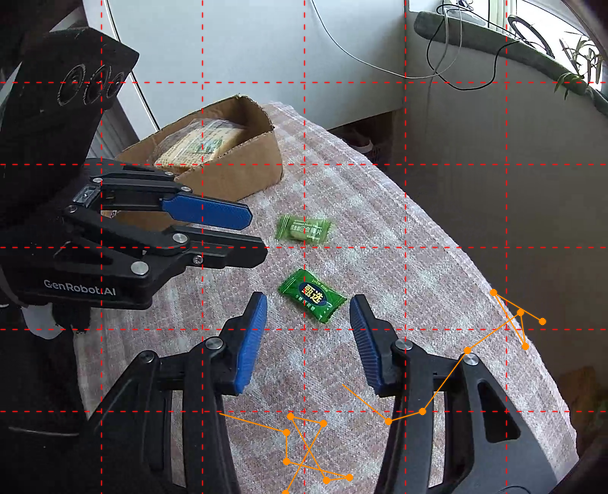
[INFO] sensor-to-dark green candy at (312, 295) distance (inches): 6.5
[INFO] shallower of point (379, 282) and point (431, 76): point (379, 282)
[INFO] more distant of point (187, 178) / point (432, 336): point (187, 178)
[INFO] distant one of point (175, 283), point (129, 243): point (175, 283)
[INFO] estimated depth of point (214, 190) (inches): 8.3
